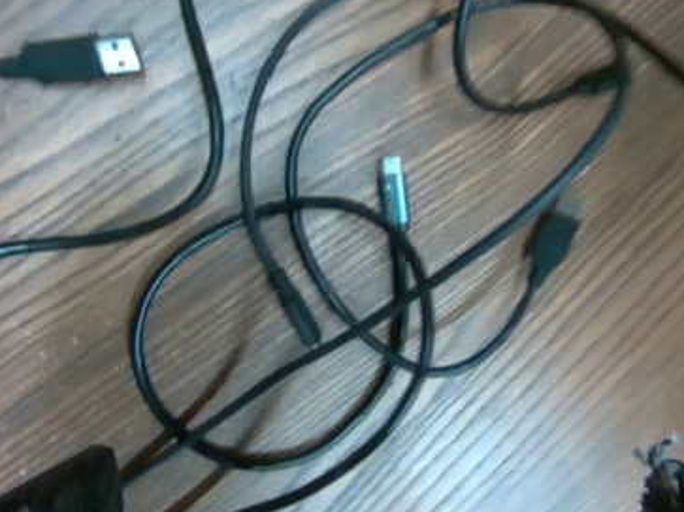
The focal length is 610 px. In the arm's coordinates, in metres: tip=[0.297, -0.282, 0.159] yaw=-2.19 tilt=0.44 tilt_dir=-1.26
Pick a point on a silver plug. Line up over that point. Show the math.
Silver plug: pixel (390, 185)
Where the gripper would land: (280, 311)
Gap right in the picture: about 0.046 m
Gap up in the picture: about 0.052 m
Picture right, in the arm's axes = (cos(yaw), sin(yaw)) = (cos(-2.19), sin(-2.19)) = (-0.580, -0.814)
Picture up, in the arm's axes = (-sin(yaw), cos(yaw)) = (0.814, -0.580)
Move = gap right * picture right + gap up * picture up = 0.046 * (-0.580, -0.814) + 0.052 * (0.814, -0.580) = (0.016, -0.068) m
Goal = tip + move = (0.297, -0.282) + (0.016, -0.068) = (0.313, -0.350) m
Length of the move = sqrt(0.016^2 + (-0.068)^2) = 0.070 m
Lined up to begin with (within 0.02 m)? 0.070 >= 0.02, so no
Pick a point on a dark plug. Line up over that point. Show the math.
Dark plug: pixel (553, 240)
Where the gripper would land: (280, 311)
Gap right in the picture: about 0.125 m
Gap up in the picture: about 0.029 m
Picture right, in the arm's axes = (cos(yaw), sin(yaw)) = (cos(-2.19), sin(-2.19)) = (-0.580, -0.814)
Picture up, in the arm's axes = (-sin(yaw), cos(yaw)) = (0.814, -0.580)
Move = gap right * picture right + gap up * picture up = 0.125 * (-0.580, -0.814) + 0.029 * (0.814, -0.580) = (-0.049, -0.119) m
Goal = tip + move = (0.297, -0.282) + (-0.049, -0.119) = (0.248, -0.401) m
Length of the move = sqrt((-0.049)^2 + (-0.119)^2) = 0.129 m
Lined up to begin with (within 0.02 m)? 0.129 >= 0.02, so no
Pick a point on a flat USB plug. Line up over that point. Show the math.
Flat USB plug: pixel (89, 59)
Where the gripper would land: (280, 311)
Gap right in the picture: about -0.067 m
Gap up in the picture: about 0.094 m
Picture right, in the arm's axes = (cos(yaw), sin(yaw)) = (cos(-2.19), sin(-2.19)) = (-0.580, -0.814)
Picture up, in the arm's axes = (-sin(yaw), cos(yaw)) = (0.814, -0.580)
Move = gap right * picture right + gap up * picture up = -0.067 * (-0.580, -0.814) + 0.094 * (0.814, -0.580) = (0.115, 0.000) m
Goal = tip + move = (0.297, -0.282) + (0.115, 0.000) = (0.412, -0.282) m
Length of the move = sqrt(0.115^2 + 0.000^2) = 0.115 m
Lined up to begin with (within 0.02 m)? 0.115 >= 0.02, so no
